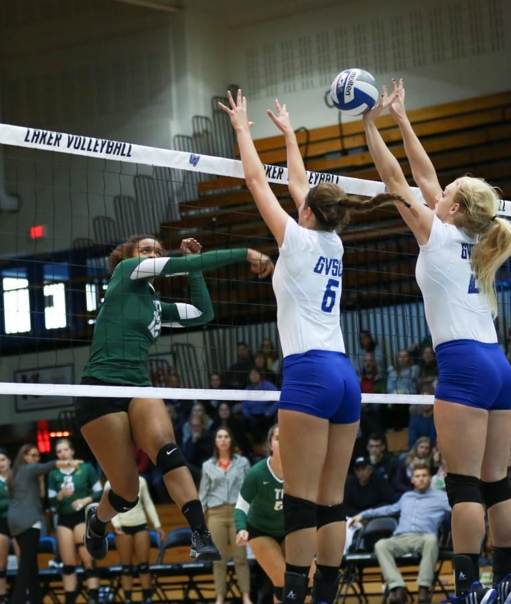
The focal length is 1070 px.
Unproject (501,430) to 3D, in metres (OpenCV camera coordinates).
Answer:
(1.23, 0.64, 5.35)

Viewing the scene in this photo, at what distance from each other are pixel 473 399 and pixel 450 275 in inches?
24.7

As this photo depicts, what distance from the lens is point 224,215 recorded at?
18213 millimetres

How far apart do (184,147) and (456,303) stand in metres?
14.3

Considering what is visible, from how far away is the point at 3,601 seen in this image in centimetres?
1376

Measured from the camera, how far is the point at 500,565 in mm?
5380

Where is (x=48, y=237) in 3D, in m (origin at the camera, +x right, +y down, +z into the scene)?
(-3.62, -1.12, 18.76)

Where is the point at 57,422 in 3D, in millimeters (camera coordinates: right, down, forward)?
(-3378, 2060, 18325)

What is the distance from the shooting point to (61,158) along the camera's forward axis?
64.4ft

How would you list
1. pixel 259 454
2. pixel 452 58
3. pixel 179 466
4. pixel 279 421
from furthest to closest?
pixel 452 58 > pixel 259 454 > pixel 179 466 > pixel 279 421

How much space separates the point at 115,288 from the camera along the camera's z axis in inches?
236

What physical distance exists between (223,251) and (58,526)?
8063 mm

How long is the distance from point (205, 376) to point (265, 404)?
133 inches

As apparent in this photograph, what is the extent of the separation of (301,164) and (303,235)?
1.61ft

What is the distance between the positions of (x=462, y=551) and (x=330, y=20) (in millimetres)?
15558

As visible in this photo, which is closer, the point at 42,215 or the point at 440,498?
the point at 440,498

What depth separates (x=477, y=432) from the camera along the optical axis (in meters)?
5.16

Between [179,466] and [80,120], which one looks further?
[80,120]

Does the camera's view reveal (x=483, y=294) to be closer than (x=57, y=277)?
Yes

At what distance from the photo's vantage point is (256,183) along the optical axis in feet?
17.1

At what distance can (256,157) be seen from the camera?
5.26m

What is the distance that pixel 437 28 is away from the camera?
59.9 ft

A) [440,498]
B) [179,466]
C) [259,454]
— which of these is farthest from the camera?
[259,454]
